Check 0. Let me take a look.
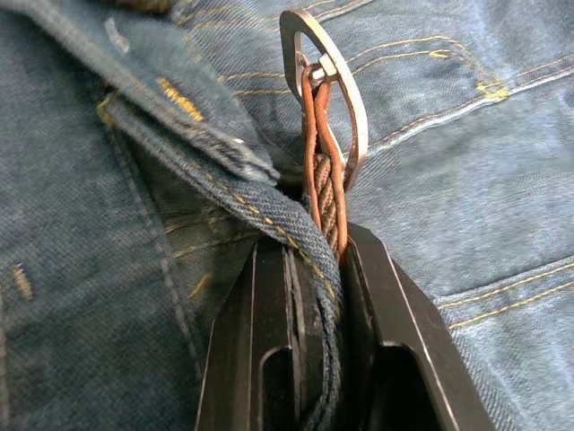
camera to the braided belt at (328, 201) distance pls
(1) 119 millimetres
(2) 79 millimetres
2
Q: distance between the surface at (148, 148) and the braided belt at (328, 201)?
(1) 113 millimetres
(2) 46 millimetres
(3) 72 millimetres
2
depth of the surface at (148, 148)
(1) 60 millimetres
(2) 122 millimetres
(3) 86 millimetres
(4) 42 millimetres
3
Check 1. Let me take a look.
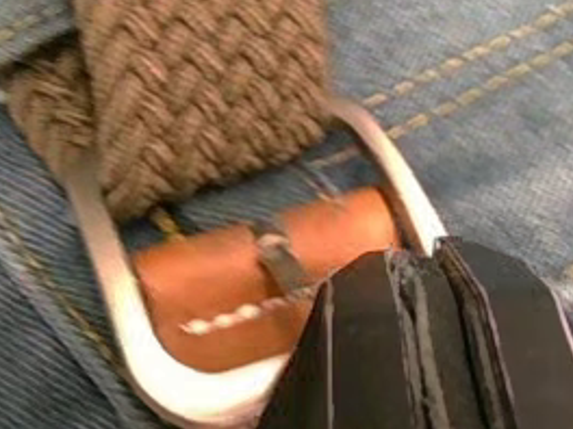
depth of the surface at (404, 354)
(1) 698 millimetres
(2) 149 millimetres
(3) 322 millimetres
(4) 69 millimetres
4
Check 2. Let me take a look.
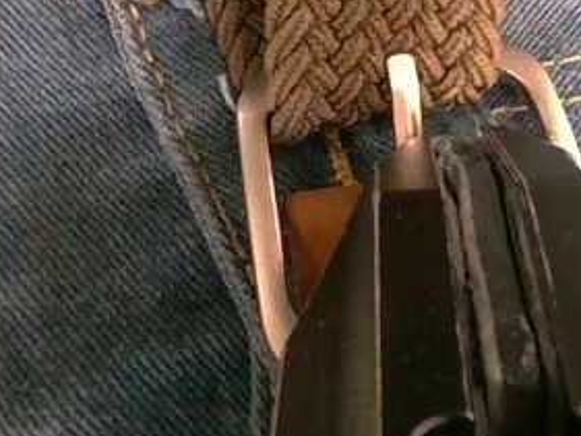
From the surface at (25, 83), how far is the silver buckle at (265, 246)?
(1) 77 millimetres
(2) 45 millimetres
2
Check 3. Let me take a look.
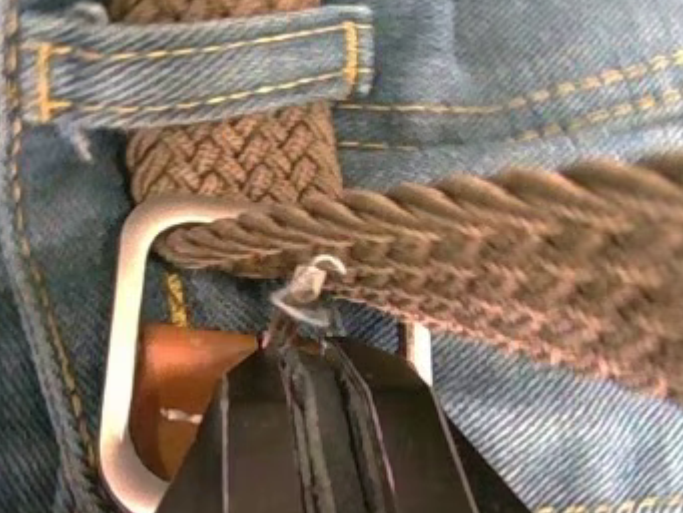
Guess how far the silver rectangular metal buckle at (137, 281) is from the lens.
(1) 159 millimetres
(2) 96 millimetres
2
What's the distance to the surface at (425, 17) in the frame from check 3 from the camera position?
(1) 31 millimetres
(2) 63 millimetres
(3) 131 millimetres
3
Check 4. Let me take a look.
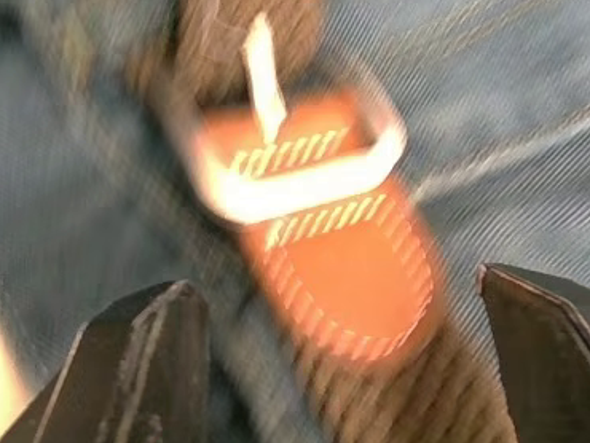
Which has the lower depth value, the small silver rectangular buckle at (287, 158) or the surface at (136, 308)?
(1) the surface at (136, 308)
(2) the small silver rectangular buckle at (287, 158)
1
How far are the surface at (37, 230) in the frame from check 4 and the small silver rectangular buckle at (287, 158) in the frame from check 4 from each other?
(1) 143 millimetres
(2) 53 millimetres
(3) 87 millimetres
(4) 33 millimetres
2
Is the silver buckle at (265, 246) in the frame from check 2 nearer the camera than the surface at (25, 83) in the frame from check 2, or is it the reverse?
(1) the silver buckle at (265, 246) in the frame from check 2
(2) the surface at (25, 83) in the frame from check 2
1
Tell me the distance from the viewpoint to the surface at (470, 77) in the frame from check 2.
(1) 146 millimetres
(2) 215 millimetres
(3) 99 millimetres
3
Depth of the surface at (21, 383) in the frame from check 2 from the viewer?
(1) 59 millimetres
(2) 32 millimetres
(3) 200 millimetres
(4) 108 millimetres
4
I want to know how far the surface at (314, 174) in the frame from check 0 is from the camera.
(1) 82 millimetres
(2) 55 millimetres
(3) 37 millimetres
1
